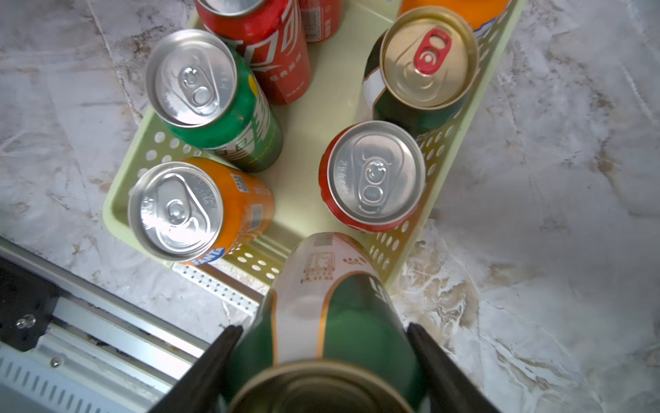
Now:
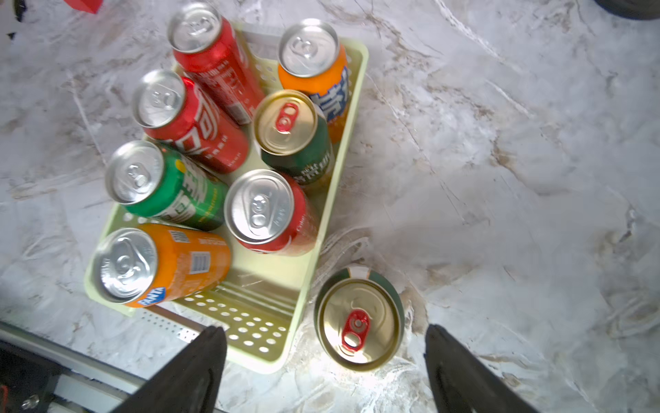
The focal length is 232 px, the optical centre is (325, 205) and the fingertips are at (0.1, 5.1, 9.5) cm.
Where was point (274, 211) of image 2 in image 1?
[394, 186]
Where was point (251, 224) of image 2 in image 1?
[362, 196]
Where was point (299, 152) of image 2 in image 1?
[438, 110]
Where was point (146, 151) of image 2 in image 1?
[209, 52]
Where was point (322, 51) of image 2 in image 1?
out of view
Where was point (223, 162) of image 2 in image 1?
[281, 90]
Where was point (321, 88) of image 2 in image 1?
[476, 19]
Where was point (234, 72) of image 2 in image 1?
out of view
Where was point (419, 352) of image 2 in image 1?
[461, 345]
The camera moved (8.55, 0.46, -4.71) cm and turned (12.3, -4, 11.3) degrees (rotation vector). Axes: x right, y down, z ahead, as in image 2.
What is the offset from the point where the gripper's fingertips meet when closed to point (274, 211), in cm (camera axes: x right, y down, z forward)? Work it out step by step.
In image 1: (394, 186)
Lens distortion: small
Corrected for the turn = (394, 186) rotated by (-12.3, 4, -11.3) degrees = (412, 221)
Parallax in x = 412 - 274 = 138 px
Pixels from centre = 412 - 325 = 87 px
Depth = (focal length * move right - pixels from centre * move ahead) / parallax = (232 * 8.55 - 87 * (-4.71)) / 138 = (1983.6 - (-409.77)) / 138 = 2393.37 / 138 = 17.3 cm
Right of the camera = (x - centre x) * depth / focal length = (274 - 325) * 17.3 / 232 = -3.8 cm
Down from the camera = (y - centre y) * depth / focal length = (211 - 205) * 17.3 / 232 = 0.4 cm
From the fingertips = (right, down, depth) - fingertips = (-3.8, 0.4, 17.3) - (0.1, 5.1, 9.5) = (-3.9, -4.7, 7.8) cm
Between the fingers? no
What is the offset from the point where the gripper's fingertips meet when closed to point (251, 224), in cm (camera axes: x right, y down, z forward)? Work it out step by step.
In image 1: (362, 196)
Lens distortion: small
Corrected for the turn = (362, 196) rotated by (-12.3, 4, -11.3) degrees = (382, 237)
Parallax in x = 382 - 251 = 131 px
Pixels from centre = 382 - 325 = 57 px
Depth = (focal length * move right - pixels from centre * move ahead) / parallax = (232 * 8.55 - 57 * (-4.71)) / 131 = (1983.6 - (-268.47)) / 131 = 2252.07 / 131 = 17.2 cm
Right of the camera = (x - centre x) * depth / focal length = (251 - 325) * 17.2 / 232 = -5.5 cm
Down from the camera = (y - centre y) * depth / focal length = (224 - 205) * 17.2 / 232 = 1.4 cm
From the fingertips = (right, down, depth) - fingertips = (-5.5, 1.4, 17.2) - (0.1, 5.1, 9.5) = (-5.6, -3.7, 7.7) cm
Between the fingers? no
